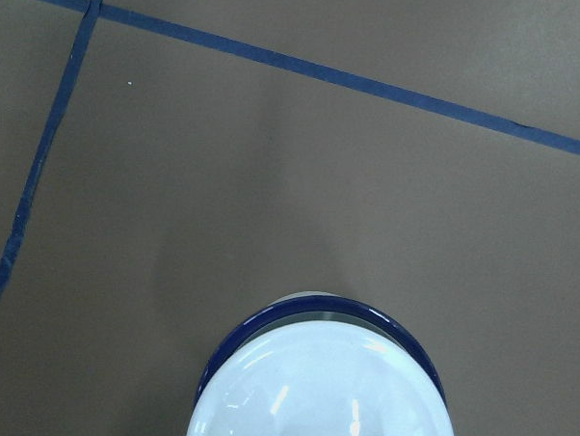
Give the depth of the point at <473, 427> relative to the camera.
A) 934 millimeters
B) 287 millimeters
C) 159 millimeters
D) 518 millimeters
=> B
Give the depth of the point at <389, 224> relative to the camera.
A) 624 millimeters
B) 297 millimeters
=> B
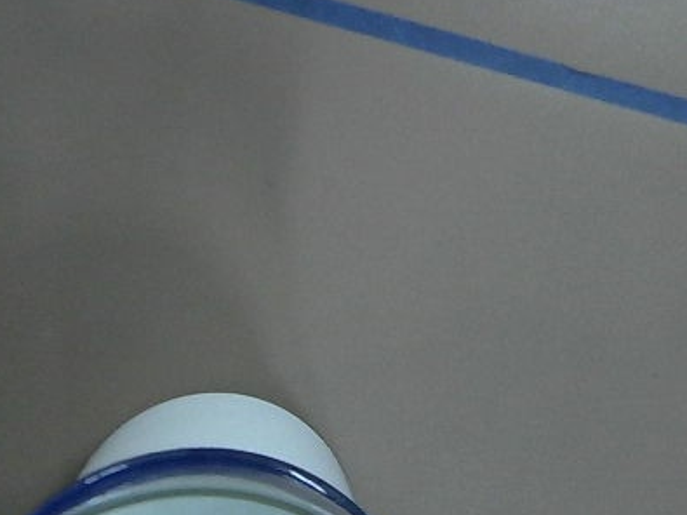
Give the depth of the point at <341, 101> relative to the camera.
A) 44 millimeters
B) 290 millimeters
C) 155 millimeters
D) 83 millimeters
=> B
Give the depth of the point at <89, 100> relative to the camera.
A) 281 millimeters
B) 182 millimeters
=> A
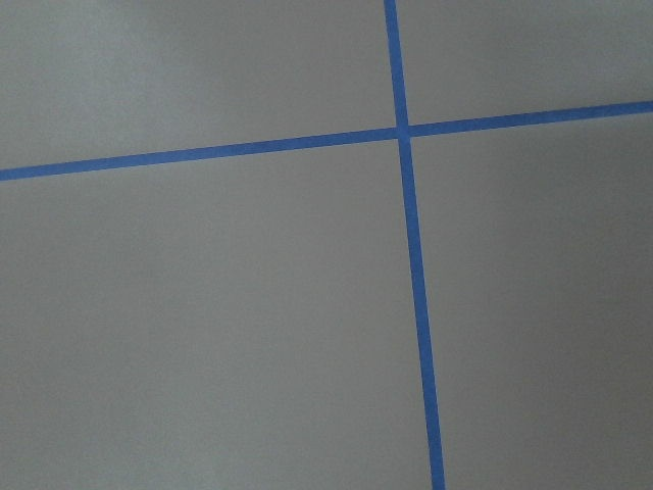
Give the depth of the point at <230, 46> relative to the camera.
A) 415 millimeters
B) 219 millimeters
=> A
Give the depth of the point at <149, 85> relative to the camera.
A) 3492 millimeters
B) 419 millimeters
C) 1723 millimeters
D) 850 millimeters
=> B
